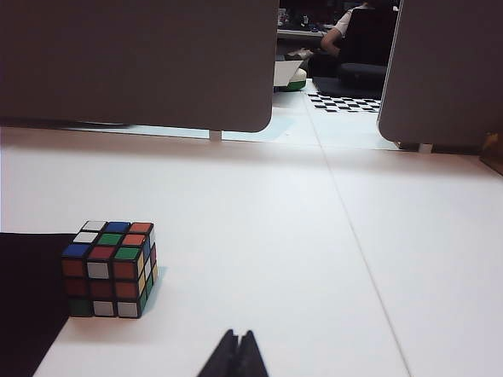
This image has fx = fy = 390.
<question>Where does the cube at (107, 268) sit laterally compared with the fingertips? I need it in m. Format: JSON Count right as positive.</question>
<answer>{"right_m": -0.123}</answer>
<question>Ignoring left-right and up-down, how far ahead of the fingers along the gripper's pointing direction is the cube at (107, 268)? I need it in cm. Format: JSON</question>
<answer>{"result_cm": 15.8}</answer>
